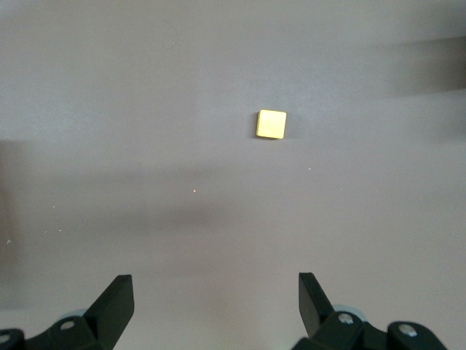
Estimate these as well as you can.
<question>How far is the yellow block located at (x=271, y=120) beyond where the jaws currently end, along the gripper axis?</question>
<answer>About 39.5 cm.</answer>
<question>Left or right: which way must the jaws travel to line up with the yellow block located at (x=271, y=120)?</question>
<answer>Right.</answer>
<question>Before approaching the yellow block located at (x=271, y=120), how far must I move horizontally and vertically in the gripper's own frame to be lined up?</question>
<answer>Right by 8.4 cm; up by 12.1 cm.</answer>
